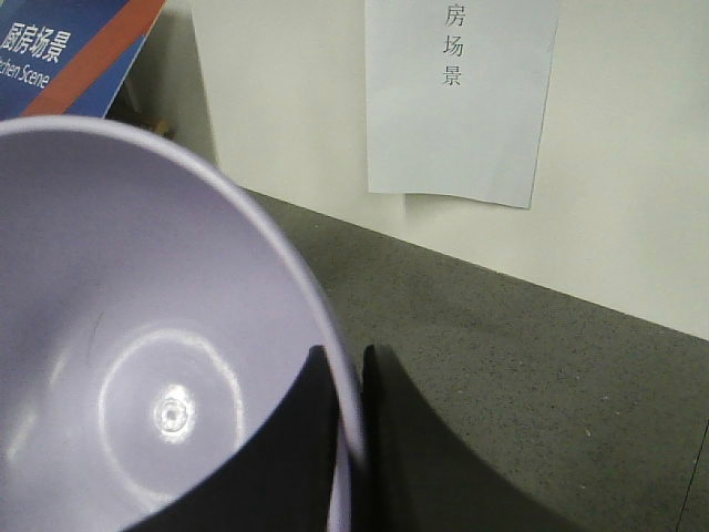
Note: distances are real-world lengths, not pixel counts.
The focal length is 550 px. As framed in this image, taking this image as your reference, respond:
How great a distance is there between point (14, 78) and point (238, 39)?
47.2cm

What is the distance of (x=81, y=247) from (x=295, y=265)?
86mm

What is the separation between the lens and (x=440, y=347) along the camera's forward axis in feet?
2.127

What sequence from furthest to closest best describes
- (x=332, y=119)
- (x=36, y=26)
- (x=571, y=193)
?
(x=36, y=26) > (x=332, y=119) > (x=571, y=193)

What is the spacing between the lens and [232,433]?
166 millimetres

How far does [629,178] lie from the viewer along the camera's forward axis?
58.5cm

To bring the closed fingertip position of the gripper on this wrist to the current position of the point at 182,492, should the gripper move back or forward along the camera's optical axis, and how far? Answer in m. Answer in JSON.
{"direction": "forward", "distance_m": 0.044}

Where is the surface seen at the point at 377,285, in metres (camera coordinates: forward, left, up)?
(0.756, -0.033, -0.051)

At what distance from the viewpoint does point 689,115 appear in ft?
1.710

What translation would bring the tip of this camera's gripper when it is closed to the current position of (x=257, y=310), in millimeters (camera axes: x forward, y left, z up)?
(39, 28, 12)

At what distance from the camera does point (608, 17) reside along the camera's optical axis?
52.4 centimetres

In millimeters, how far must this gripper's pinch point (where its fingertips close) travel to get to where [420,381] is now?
508

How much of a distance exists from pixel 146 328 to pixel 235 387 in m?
0.034

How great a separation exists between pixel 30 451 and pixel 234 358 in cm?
6.7

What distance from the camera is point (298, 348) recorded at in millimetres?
152

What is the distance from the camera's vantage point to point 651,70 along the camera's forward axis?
0.522m

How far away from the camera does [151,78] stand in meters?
1.032

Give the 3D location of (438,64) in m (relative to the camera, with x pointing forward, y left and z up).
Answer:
(0.623, -0.096, 0.209)

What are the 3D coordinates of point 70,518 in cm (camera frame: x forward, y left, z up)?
(16.1, 8.3, -7.9)

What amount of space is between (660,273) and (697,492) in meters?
0.235

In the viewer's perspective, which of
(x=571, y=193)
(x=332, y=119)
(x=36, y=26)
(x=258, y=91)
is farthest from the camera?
(x=36, y=26)

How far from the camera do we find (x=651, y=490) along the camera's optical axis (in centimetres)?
48.4

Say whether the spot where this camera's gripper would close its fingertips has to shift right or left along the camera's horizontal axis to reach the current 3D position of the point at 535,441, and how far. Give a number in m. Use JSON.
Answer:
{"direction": "right", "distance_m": 0.177}

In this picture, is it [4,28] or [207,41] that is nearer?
[207,41]

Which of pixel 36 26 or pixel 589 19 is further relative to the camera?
pixel 36 26

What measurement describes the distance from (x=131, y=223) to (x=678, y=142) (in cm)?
54.8

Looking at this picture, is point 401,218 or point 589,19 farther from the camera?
point 401,218
